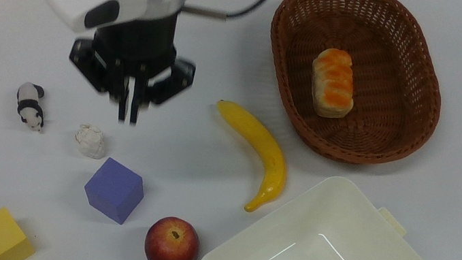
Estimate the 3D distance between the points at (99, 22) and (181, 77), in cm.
13.4
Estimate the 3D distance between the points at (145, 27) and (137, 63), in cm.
7.4
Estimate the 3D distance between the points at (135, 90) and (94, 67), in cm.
4.9
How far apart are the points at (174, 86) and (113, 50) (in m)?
0.08
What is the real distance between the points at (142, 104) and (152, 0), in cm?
16.4
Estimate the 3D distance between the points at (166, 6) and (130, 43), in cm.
5.3
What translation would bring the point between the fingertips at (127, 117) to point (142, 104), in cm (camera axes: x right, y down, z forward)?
2.0, -0.8, -4.2
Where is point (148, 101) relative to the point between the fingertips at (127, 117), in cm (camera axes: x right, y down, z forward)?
2.6, -1.2, -4.0
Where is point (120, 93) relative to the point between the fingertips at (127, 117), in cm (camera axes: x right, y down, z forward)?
-0.4, -1.8, -4.9
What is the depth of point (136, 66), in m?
0.61
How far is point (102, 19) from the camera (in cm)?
49.4
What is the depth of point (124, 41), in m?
0.55
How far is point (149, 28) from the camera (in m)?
0.53
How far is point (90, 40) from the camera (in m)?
0.60
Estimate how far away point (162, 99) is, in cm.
63.8
